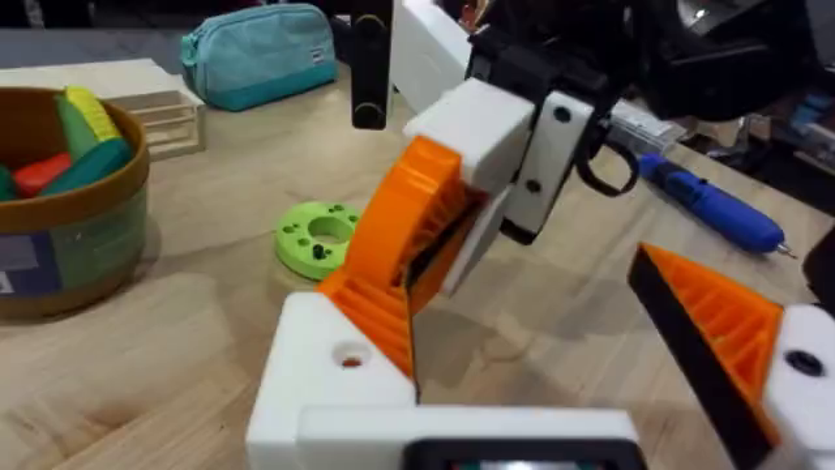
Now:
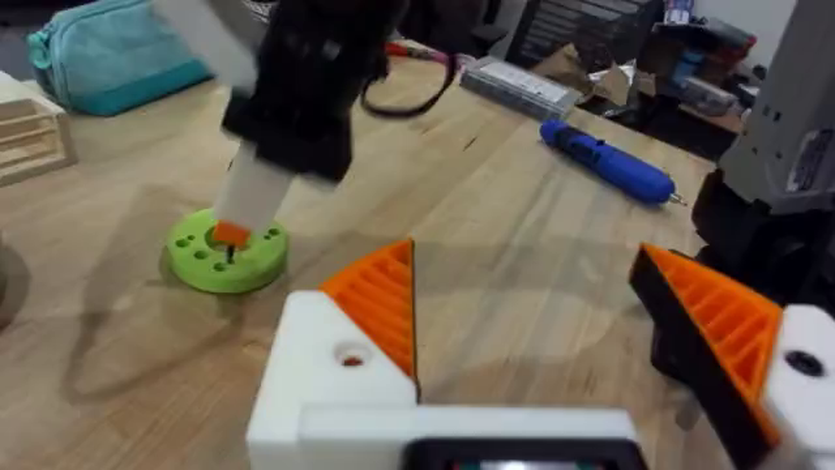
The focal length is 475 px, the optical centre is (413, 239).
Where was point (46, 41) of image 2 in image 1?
[195, 42]
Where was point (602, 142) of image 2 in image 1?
[704, 182]
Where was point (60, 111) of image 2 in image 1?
[200, 103]
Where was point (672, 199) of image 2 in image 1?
[779, 249]
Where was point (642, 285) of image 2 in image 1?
on the gripper
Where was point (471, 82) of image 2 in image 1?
hidden
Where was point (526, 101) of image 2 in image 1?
[625, 132]
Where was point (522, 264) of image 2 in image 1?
[606, 294]
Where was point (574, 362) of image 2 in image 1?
[652, 401]
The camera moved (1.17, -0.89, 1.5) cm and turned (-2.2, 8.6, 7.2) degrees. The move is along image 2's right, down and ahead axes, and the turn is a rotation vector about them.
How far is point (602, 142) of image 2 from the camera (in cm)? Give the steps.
Same point in image 1: (704, 182)
Lens distortion: small
Corrected for the turn = (704, 182) rotated by (2.2, -8.6, -7.2) degrees = (606, 139)
Disparity in x = 606 - 602 = 4 px, too small to triangulate
Depth by eye ≈ 67.2 cm
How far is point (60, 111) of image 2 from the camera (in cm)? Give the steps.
Same point in image 1: (200, 103)
Lens distortion: small
Corrected for the turn = (200, 103) rotated by (2.2, -8.6, -7.2) degrees = (86, 106)
Disparity in x = 86 - 60 = 26 px
Pixels from centre = 86 - 413 = -327 px
Depth = (focal length × move right - pixels from centre × move ahead) / disparity = (475 × 1.17 - (-327) × 1.5) / 26 = (555.75 - (-490.5)) / 26 = 1046.25 / 26 = 40.2 cm
